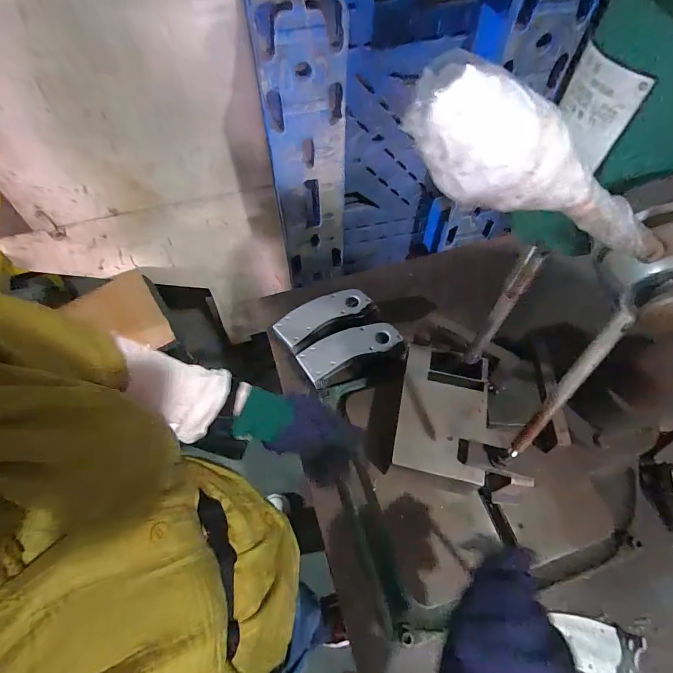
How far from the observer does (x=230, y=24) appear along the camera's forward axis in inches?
25.94

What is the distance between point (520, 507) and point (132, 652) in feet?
1.63

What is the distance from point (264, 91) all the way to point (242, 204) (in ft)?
1.28

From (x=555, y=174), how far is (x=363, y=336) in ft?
1.75

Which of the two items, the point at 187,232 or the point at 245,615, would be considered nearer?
the point at 245,615

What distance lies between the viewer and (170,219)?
3.230 feet

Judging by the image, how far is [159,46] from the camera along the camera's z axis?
0.62 m

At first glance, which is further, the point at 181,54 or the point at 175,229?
the point at 175,229

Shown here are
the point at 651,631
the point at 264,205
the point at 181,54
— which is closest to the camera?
the point at 651,631

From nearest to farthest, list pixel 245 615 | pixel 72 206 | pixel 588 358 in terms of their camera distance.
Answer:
pixel 588 358 → pixel 245 615 → pixel 72 206

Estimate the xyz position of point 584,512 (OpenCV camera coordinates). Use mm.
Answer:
(346, 246, 529)

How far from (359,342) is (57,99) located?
688 mm

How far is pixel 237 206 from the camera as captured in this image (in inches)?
39.38

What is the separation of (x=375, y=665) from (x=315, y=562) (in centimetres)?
74.3

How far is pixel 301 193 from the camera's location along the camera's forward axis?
0.80 m

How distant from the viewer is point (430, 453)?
0.49 m

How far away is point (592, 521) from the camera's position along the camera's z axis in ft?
1.72

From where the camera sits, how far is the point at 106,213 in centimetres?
87.2

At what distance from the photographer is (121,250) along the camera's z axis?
98.5 cm

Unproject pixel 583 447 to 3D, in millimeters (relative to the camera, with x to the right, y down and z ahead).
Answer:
(359, 161, 551)

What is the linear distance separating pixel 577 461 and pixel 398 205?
758mm

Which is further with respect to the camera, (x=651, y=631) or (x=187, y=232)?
(x=187, y=232)

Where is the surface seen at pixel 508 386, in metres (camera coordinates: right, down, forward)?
(0.248, 0.072, 0.547)
